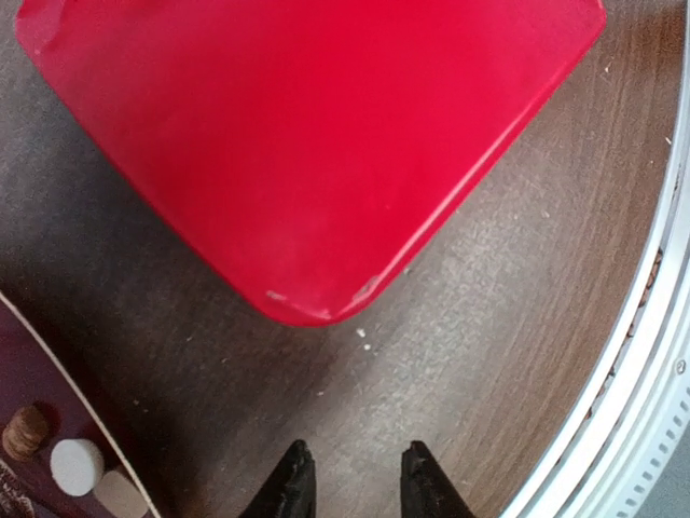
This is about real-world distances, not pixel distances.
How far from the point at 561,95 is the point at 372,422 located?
0.20m

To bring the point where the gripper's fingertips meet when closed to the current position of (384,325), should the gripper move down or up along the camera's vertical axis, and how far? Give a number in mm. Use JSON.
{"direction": "up", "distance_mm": 29}

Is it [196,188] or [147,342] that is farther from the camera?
[147,342]

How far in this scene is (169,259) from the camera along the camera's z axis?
0.474 ft

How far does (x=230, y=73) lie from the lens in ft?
0.28

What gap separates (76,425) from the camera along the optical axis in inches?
5.28

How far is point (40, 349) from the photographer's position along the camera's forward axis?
132mm

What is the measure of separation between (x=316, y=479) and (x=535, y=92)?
0.588ft

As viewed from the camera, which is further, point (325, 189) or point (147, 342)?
point (147, 342)

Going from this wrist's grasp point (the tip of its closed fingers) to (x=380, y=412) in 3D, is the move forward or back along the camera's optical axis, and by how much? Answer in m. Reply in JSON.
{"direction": "forward", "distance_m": 0.061}

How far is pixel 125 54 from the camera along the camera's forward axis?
81 mm

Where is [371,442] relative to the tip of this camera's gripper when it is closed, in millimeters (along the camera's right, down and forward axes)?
(7, 26, 60)

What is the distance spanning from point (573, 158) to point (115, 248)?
0.23m

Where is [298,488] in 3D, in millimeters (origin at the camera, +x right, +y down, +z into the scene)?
(-13, 50, 73)

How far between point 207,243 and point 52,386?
140 mm

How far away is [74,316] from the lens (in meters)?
0.14

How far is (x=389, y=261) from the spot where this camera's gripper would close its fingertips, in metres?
0.06

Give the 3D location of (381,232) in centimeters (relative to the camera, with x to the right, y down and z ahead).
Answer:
(0.7, -0.9, 8.9)

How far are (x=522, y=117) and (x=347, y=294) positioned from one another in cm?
7.3

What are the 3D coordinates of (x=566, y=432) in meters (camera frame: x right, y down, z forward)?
(0.118, 0.090, 0.165)

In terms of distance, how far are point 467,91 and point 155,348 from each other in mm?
157

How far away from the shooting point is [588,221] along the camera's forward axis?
16.6cm

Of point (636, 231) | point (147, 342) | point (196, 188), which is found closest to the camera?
point (196, 188)

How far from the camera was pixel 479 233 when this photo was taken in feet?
0.52

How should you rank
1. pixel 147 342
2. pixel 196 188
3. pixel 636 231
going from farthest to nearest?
pixel 636 231 → pixel 147 342 → pixel 196 188

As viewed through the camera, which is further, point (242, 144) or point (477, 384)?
point (477, 384)

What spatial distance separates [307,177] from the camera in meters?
0.09
